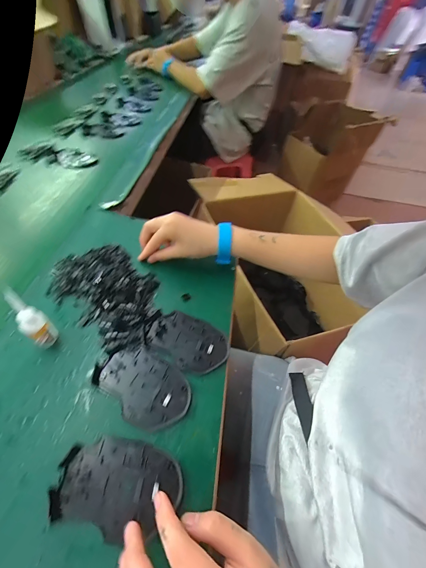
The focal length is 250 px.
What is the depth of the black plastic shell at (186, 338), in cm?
33.7
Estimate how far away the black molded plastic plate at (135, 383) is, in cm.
29.5
